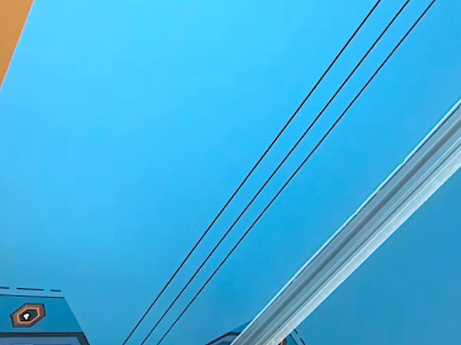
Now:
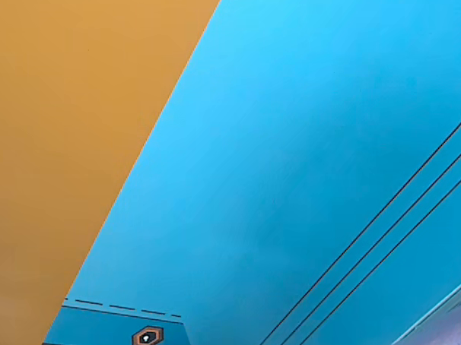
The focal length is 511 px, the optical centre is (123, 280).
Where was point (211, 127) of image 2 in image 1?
[64, 90]
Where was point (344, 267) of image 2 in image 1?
[222, 229]
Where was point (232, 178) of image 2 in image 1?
[96, 144]
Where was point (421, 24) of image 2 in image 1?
out of view
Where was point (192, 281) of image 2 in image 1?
[67, 254]
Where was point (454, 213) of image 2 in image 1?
[320, 170]
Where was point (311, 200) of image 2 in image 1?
[182, 164]
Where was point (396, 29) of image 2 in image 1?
out of view
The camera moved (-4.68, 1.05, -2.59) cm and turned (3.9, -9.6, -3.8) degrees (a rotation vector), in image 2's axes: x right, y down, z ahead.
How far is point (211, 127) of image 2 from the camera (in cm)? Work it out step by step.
In image 1: (64, 90)
Lens distortion: small, but non-square pixels can throw off triangulation
Estimated depth ≈ 46.4 cm
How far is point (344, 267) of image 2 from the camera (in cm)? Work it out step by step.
In image 1: (222, 229)
Lens distortion: small
With the camera's turn undone = (222, 229) rotated by (-3.9, 9.6, 3.8) degrees = (316, 272)
Disparity in x = 316 - 344 = -28 px
Pixels from centre = 316 - 123 = 193 px
Depth = (focal length × move right - pixels from centre × move ahead) / disparity = (511 × (-4.68) - 193 × (-2.59)) / (-28) = (-2391.48 - (-499.87)) / (-28) = -1891.61 / (-28) = 67.6 cm
